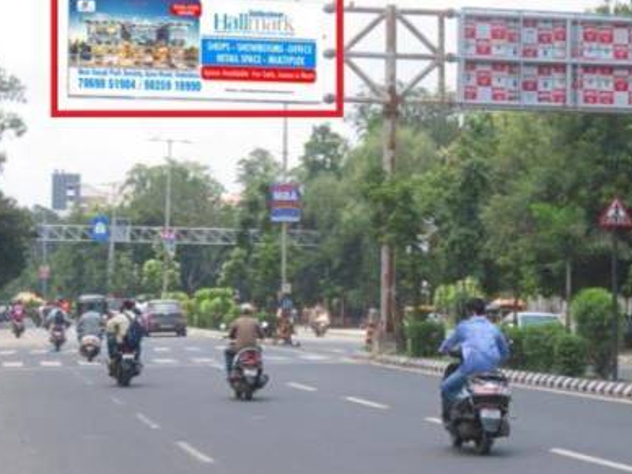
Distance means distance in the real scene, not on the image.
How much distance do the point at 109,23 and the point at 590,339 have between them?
1302cm

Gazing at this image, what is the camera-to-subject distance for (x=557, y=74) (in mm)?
35302

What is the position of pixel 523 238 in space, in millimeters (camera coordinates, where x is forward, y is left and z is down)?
(54176, -7542, 58)

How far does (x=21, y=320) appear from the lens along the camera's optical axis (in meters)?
75.0

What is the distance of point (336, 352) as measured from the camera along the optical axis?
52449mm

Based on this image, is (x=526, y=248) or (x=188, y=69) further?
(x=526, y=248)

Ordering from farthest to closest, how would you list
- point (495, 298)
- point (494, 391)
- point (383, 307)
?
point (495, 298), point (383, 307), point (494, 391)

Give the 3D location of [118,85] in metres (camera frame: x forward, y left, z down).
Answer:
(34.37, 4.49, -3.44)

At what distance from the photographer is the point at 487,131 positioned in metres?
62.1

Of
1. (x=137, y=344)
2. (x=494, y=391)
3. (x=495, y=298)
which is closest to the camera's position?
(x=494, y=391)

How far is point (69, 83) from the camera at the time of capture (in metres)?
34.1

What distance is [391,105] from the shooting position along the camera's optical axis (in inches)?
1573

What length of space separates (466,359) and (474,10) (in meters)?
19.9

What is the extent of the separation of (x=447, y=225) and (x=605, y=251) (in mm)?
11065

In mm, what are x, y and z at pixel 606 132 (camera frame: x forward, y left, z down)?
(51809, -10123, -3635)

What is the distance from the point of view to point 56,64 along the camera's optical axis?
34040 mm

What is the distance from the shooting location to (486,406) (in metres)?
15.9

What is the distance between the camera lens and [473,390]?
52.5ft

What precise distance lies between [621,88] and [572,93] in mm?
1415

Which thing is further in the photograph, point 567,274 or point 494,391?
point 567,274

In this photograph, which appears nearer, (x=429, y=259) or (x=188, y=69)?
(x=188, y=69)

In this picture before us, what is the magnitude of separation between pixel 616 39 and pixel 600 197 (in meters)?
17.1

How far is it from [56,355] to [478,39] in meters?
21.8
